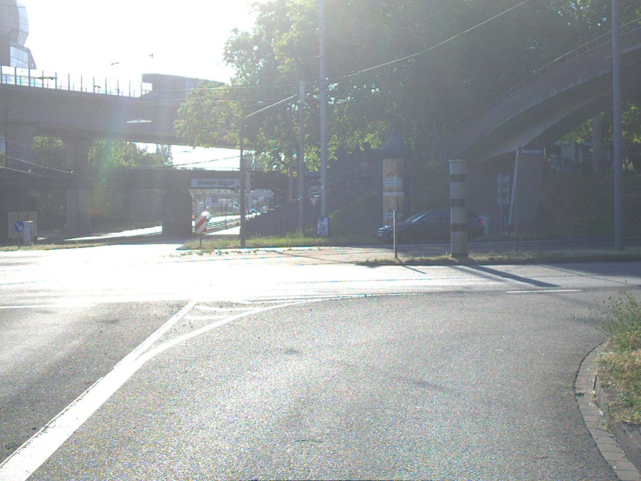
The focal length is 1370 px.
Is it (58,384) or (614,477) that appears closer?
(614,477)

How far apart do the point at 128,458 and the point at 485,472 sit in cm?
214

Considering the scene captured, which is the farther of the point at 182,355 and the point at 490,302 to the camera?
the point at 490,302

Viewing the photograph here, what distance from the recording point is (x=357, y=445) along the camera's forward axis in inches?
349

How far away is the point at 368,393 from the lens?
11.2 metres

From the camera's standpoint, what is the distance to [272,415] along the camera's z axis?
401 inches

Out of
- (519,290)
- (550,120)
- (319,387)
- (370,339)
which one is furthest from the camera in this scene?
(550,120)

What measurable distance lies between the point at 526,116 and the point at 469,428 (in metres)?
58.9

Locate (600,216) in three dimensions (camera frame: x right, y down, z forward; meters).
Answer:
(15.08, -1.28, 73.80)

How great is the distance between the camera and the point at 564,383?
39.6 feet

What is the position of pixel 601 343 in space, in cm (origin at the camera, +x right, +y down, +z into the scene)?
(319, 116, 1561)

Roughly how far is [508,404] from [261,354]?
388cm

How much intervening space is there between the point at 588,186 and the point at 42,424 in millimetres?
70063

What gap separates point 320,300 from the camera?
855 inches

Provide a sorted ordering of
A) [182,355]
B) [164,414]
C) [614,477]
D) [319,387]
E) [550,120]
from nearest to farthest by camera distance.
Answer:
[614,477] → [164,414] → [319,387] → [182,355] → [550,120]

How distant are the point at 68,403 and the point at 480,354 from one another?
5130mm

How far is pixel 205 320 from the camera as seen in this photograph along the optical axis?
59.6 ft

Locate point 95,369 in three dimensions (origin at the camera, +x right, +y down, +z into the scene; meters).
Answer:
(-2.10, 1.19, 12.80)

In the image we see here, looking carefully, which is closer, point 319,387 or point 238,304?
point 319,387

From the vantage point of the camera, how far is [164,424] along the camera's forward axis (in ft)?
31.7

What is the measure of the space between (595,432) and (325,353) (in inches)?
200

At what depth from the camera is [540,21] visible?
7412 cm

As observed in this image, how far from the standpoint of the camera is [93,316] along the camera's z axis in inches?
744
